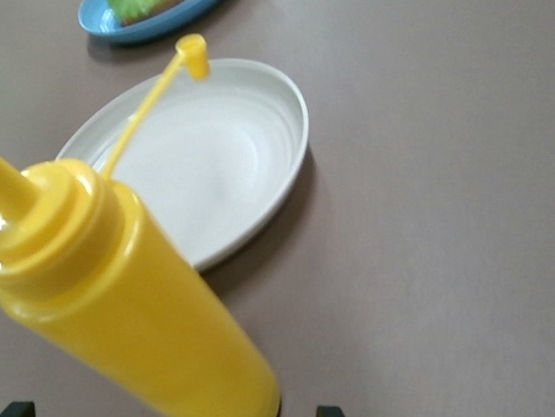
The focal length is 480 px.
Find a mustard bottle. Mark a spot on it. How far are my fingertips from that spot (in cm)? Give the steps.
Where the fingertips would meet: at (180, 416), depth ≈ 16.4 cm
Mustard bottle: at (80, 265), depth ≈ 11.3 cm
Forward = object depth - fingertip depth = 11.3 - 16.4 = -5.1 cm
Right of the fingertips ≈ -2.0 cm
Down from the fingertips ≈ -5.4 cm
Total distance = √(forward² + right² + down²) = √((-5.1)² + (-2.0)² + (-5.4)²) = 7.7 cm
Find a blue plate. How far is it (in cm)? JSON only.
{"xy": [100, 22], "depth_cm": 51.9}
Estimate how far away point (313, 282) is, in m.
0.250
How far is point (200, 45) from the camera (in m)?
0.175
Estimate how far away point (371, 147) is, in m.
0.289
